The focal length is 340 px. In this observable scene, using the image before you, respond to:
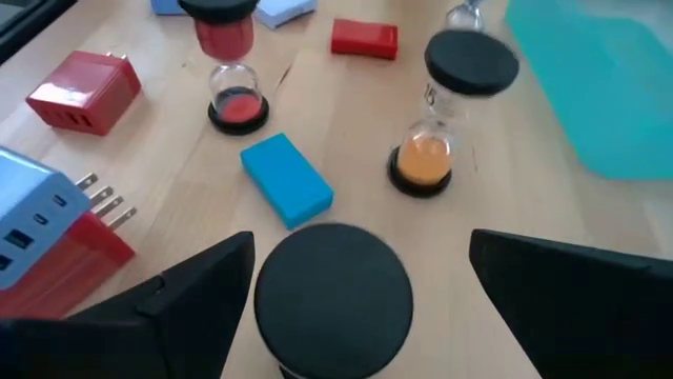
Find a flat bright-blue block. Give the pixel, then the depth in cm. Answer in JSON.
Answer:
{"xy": [286, 179], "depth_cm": 22.0}

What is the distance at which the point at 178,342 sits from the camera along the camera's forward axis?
0.212 ft

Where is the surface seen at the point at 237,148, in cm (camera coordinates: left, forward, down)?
(7.2, 25.1, -2.9)

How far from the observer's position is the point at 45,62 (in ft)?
0.95

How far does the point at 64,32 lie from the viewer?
0.31 m

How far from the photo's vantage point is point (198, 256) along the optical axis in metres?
0.09

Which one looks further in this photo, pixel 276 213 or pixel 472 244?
pixel 276 213

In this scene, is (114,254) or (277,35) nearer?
(114,254)

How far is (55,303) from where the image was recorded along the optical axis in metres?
0.17

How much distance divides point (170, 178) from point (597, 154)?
0.31 metres

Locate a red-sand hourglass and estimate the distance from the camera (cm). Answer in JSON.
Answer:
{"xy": [237, 97], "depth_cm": 25.1}

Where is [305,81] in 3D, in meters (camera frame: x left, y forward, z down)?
(0.026, 0.298, -0.093)

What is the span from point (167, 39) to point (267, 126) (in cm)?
14.8

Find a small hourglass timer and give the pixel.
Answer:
(333, 283)

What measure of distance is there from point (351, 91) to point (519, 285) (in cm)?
23.9

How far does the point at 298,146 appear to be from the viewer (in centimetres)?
25.6

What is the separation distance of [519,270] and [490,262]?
0.043 ft

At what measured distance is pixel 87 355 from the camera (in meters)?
0.04

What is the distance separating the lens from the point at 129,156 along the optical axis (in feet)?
0.79

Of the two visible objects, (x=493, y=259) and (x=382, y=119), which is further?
(x=382, y=119)

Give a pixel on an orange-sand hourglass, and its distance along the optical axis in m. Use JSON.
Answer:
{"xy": [423, 161], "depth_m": 0.227}
